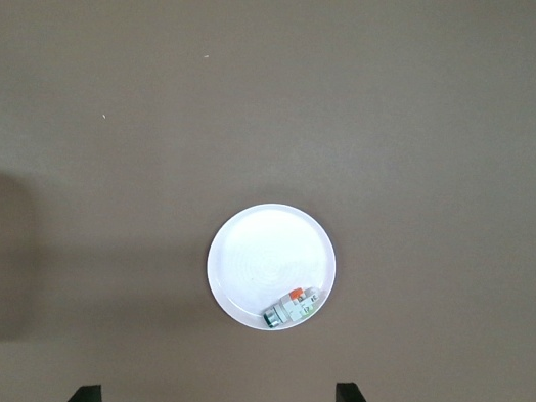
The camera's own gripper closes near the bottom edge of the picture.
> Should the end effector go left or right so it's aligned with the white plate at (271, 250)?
Right
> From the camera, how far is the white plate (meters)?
Around 0.581 metres
